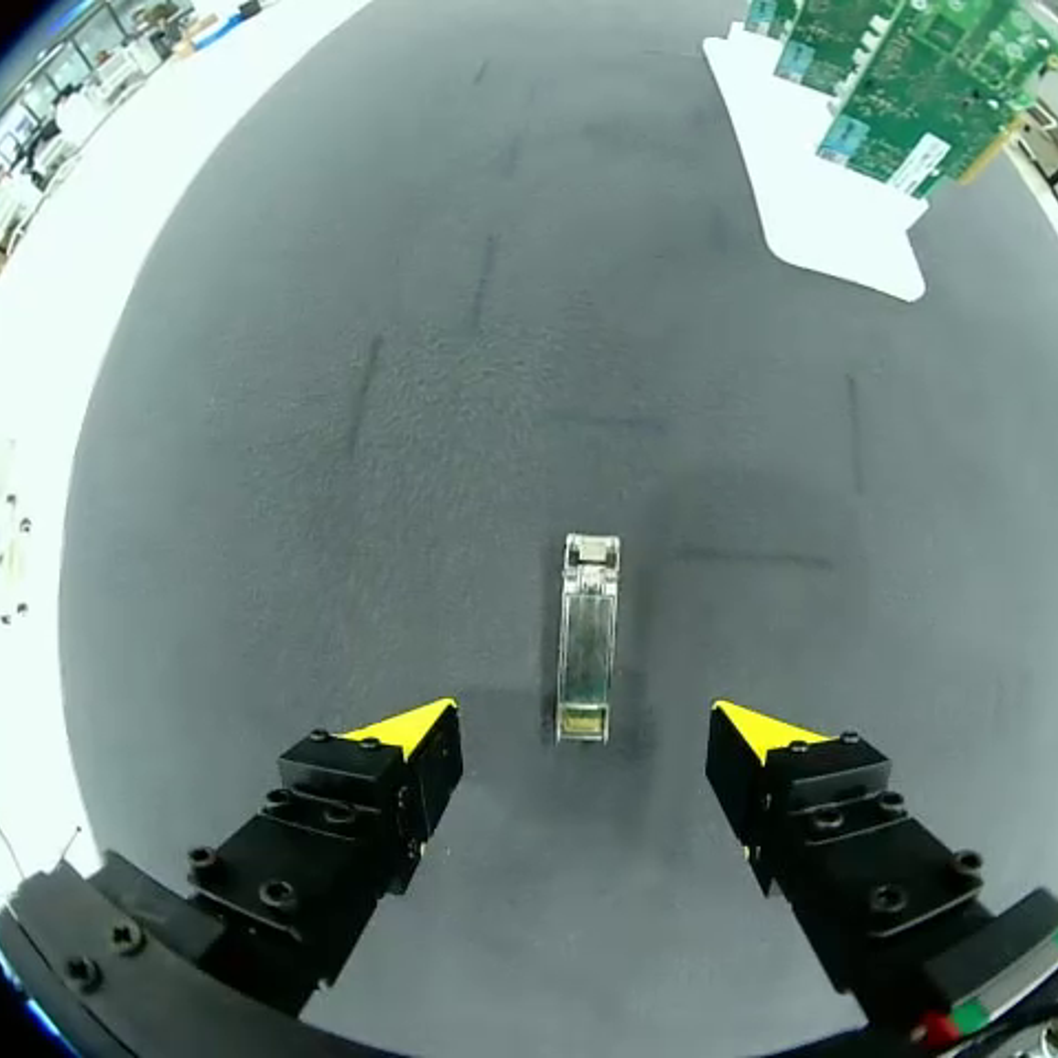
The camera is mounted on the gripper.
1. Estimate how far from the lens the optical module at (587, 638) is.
around 0.126 metres
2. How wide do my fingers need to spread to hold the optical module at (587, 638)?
around 0.016 metres
